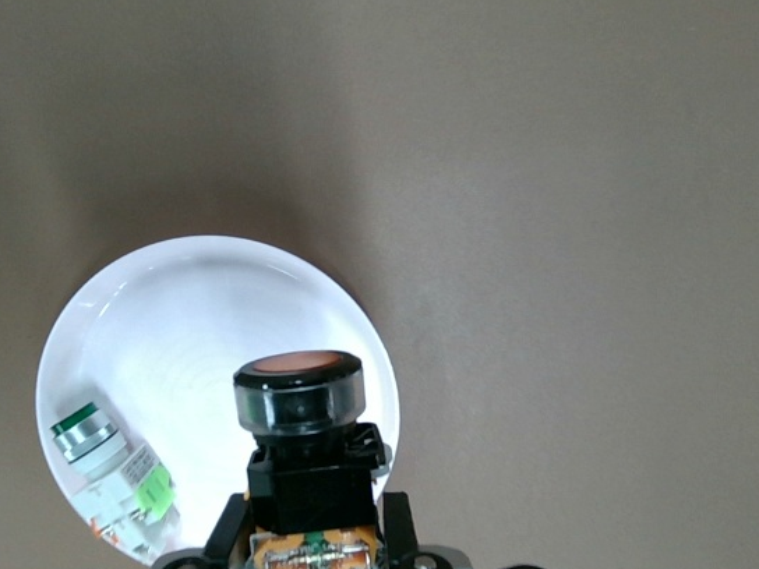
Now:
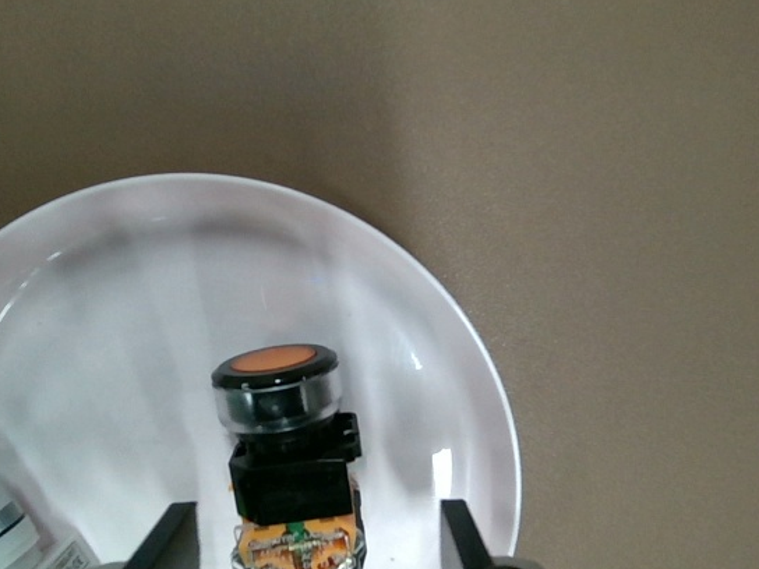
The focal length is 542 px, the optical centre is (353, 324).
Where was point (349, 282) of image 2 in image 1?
[302, 291]
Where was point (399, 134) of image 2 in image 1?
[330, 202]
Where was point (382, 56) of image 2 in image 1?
[318, 156]
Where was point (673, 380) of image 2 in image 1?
[506, 346]
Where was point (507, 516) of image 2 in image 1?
[398, 428]
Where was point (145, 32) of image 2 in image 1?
[178, 146]
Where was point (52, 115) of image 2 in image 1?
[125, 196]
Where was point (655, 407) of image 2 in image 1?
[496, 363]
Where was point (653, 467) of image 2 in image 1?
[497, 401]
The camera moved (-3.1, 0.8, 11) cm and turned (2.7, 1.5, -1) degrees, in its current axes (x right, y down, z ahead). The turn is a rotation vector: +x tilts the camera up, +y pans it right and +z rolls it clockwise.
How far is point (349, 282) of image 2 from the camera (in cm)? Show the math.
Match in image 1: (302, 291)
Lens distortion: small
With the camera's turn undone = (302, 291) rotated by (-2.7, -1.5, 1) degrees = (288, 316)
Disparity in x = 288 − 349 = -61 px
Pixels from centre = 288 − 353 = -65 px
Depth = (focal length × move right − pixels from centre × move ahead) / disparity = (542 × (-3.1) − (-65) × 11) / (-61) = (-1680.2 − (-715)) / (-61) = -965.2 / (-61) = 15.8 cm
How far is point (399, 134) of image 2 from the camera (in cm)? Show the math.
Match in image 1: (330, 202)
Lens distortion: small
With the camera's turn undone = (330, 202) rotated by (-2.7, -1.5, 1) degrees = (318, 228)
Disparity in y = 228 − 134 = 94 px
Pixels from centre = 228 − 324 = -96 px
Depth = (focal length × move down − pixels from centre × move ahead) / disparity = (542 × 0.8 − (-96) × 11) / 94 = (433.6 − (-1056)) / 94 = 1489.6 / 94 = 15.8 cm
